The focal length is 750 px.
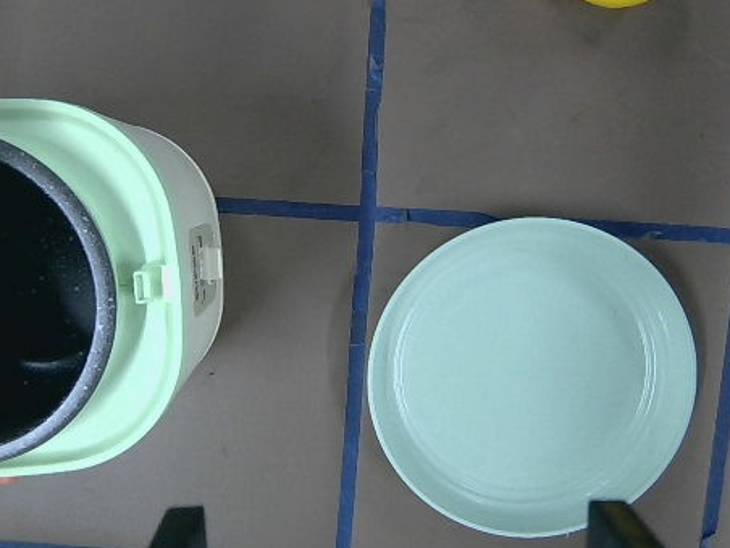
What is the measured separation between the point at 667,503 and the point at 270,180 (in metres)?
0.333

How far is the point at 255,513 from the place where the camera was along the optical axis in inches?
19.71

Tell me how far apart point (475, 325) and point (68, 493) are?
29.2 cm

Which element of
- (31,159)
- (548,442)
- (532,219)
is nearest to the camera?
(31,159)

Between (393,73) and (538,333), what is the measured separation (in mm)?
187

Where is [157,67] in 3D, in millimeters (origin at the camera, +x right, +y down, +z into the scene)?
(-130, -129, 464)

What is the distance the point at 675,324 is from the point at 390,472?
20.4cm

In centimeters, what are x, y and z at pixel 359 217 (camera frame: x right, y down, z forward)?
(-0.4, -3.6, 47.7)

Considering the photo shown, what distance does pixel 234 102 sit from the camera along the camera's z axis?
467 mm

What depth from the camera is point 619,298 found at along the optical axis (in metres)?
0.474

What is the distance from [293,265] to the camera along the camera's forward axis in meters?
0.480

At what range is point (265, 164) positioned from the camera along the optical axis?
18.57 inches

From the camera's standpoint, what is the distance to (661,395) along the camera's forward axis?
48.0 centimetres

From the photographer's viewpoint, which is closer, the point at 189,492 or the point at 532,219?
the point at 532,219

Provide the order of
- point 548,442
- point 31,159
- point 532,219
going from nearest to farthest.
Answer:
point 31,159
point 532,219
point 548,442

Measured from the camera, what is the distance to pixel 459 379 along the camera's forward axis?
481mm

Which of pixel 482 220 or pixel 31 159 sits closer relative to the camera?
pixel 31 159

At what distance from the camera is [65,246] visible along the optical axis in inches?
16.59

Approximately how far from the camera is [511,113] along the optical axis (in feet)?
1.542

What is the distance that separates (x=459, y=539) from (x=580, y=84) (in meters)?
0.303

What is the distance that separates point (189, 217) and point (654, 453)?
326 mm

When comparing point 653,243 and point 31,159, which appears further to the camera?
point 653,243

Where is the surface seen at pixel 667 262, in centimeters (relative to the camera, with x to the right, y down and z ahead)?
(19.1, -0.7, 48.2)
